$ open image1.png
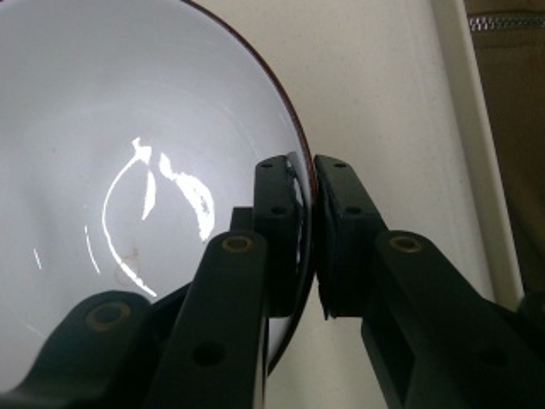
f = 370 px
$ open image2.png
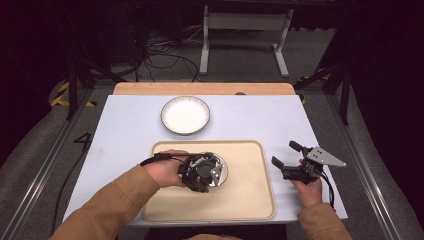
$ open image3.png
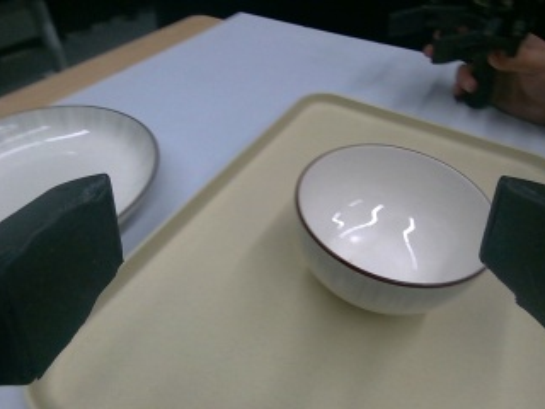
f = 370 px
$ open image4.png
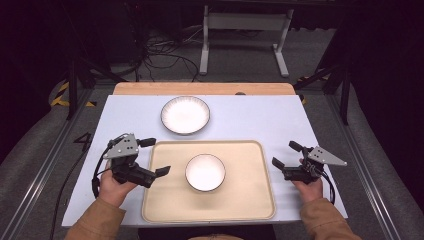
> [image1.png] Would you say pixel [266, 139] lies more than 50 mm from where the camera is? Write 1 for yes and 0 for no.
1
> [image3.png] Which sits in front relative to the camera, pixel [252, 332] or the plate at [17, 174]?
pixel [252, 332]
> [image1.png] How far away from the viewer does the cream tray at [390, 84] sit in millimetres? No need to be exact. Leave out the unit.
148
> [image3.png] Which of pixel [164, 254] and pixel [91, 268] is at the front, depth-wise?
pixel [91, 268]
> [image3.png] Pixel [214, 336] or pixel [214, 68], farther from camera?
pixel [214, 68]
